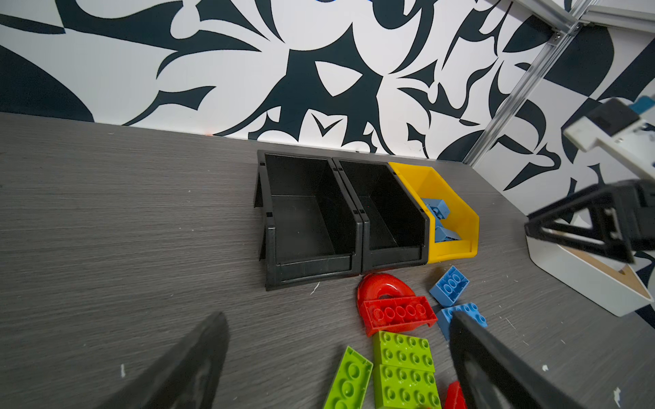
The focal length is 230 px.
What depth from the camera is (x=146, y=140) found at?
406mm

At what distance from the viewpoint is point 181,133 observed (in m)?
0.453

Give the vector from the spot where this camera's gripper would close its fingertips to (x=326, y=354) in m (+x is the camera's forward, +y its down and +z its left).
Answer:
(0.159, 0.113, 0.008)

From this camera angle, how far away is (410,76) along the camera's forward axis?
57.7cm

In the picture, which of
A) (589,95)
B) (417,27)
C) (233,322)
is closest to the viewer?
(233,322)

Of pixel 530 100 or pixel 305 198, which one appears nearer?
pixel 305 198

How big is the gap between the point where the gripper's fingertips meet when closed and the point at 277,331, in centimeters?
19.3

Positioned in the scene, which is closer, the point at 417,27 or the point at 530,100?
the point at 417,27

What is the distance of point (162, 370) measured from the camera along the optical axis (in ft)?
0.210

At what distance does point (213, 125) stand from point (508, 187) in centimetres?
86.1

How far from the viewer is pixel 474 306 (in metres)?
0.330

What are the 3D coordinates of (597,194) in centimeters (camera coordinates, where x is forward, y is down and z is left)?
(22.6, -0.1, -26.0)

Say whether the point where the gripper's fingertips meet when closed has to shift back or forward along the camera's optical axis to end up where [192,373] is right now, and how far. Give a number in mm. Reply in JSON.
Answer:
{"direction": "back", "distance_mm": 18}

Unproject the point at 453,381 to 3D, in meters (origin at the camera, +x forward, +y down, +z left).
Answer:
(0.277, 0.210, -0.144)

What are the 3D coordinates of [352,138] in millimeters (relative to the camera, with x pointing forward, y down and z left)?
(632, -147, -48)

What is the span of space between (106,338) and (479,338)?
0.970 feet

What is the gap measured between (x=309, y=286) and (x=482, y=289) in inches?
12.10

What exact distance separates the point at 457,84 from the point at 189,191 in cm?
69.5

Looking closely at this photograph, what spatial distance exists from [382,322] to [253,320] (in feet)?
0.499

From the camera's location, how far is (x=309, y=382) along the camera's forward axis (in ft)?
0.754

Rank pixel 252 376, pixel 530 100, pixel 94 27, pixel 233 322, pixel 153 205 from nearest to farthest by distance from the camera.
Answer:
pixel 252 376 → pixel 233 322 → pixel 153 205 → pixel 94 27 → pixel 530 100

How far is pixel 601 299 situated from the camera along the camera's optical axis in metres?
0.454

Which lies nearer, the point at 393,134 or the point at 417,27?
the point at 417,27

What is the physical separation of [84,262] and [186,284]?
0.104 meters

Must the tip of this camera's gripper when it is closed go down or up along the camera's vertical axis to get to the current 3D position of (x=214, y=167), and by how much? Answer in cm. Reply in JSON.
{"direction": "up", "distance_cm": 10.0}

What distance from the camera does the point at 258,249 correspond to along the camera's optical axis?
31.7 centimetres

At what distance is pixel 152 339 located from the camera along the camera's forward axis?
0.709 ft
